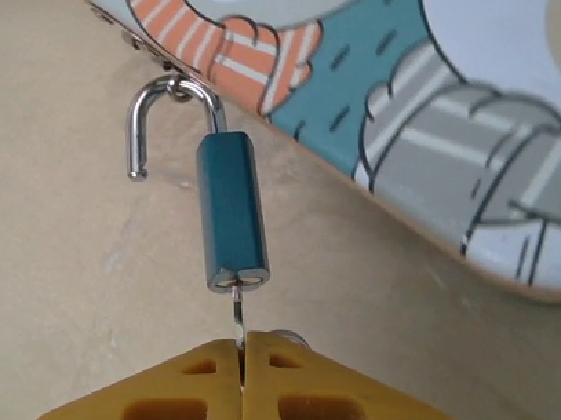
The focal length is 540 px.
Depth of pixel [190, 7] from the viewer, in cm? Along the camera's viewing axis, pixel [190, 7] is 7.9 cm out.
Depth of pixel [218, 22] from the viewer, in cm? Along the camera's viewing axis, pixel [218, 22] is 7.6 cm out.
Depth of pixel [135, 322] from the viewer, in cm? Along the camera's viewing axis, pixel [135, 322] is 16.0 cm out.
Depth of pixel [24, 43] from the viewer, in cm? Along the camera's viewing axis, pixel [24, 43] is 21.3 cm out.
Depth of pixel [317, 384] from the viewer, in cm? Along the camera's viewing axis, pixel [317, 384] is 7.7 cm out.
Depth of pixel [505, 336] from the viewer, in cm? Along the camera's viewing axis, pixel [505, 336] is 11.9 cm out.
